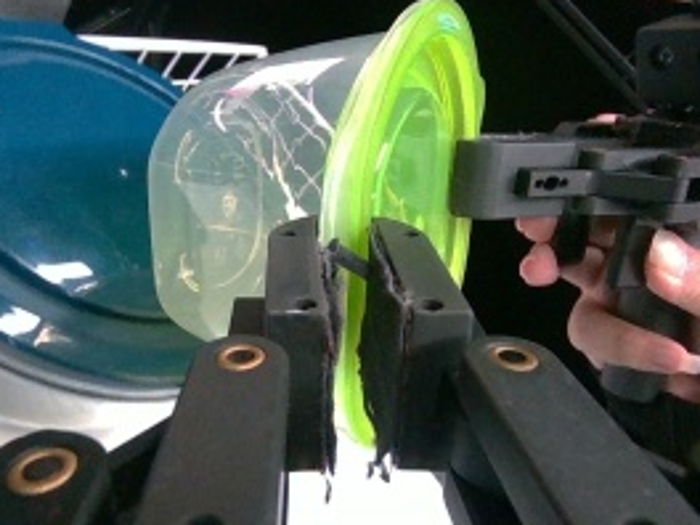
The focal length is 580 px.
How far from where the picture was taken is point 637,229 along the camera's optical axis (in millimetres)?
207

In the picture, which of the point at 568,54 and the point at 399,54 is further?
the point at 568,54

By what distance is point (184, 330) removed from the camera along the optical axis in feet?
0.52

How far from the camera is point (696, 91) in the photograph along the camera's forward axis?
222 millimetres

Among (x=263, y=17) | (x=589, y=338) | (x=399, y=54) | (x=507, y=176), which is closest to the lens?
(x=399, y=54)

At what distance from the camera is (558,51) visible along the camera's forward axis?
1.05 meters

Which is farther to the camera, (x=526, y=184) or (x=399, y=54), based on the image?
(x=526, y=184)

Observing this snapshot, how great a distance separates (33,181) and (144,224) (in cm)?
3.5

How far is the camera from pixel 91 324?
142mm

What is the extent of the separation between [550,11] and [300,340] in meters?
1.11

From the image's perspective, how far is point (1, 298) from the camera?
0.13m

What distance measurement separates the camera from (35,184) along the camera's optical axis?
157 millimetres

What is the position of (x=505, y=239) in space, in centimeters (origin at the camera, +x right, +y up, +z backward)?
(29.6, 4.4, -114.9)

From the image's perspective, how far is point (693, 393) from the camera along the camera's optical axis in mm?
262

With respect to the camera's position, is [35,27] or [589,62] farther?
[589,62]

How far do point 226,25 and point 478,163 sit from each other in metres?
1.29

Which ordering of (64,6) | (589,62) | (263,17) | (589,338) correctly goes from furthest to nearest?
1. (64,6)
2. (263,17)
3. (589,62)
4. (589,338)

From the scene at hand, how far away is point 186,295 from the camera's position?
0.501ft

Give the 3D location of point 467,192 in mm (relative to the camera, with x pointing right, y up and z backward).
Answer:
(36, 22, -181)

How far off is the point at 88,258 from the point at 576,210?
151 millimetres

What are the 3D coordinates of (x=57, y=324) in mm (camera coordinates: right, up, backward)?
(-72, -15, -135)

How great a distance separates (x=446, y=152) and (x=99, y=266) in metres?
0.11

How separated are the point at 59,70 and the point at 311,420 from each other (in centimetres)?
17.7
